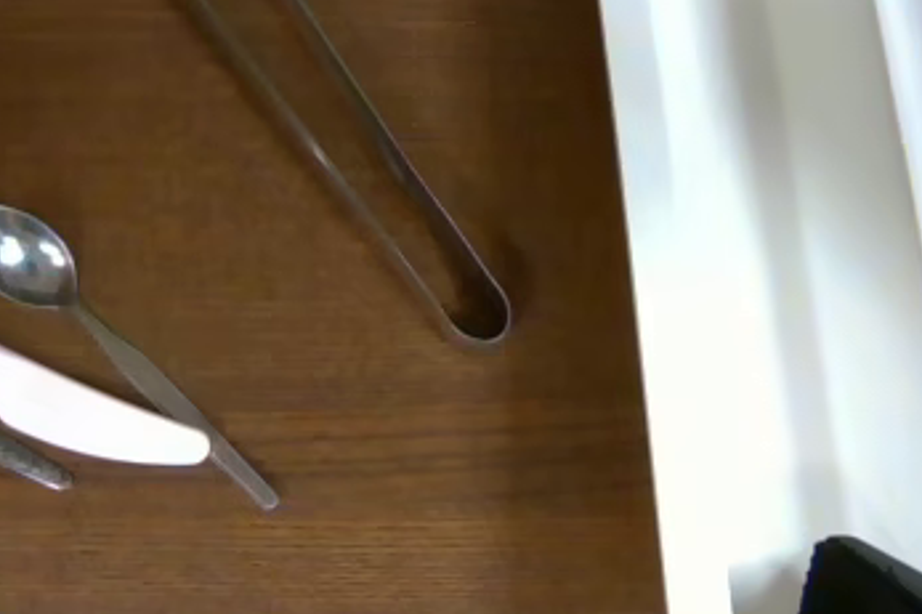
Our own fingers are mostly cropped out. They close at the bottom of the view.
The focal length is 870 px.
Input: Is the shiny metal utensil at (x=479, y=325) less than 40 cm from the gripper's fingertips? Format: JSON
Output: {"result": true}
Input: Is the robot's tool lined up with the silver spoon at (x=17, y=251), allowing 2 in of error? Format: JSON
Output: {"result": false}
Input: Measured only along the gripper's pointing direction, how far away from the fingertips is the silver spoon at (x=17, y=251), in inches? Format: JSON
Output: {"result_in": 7.4}
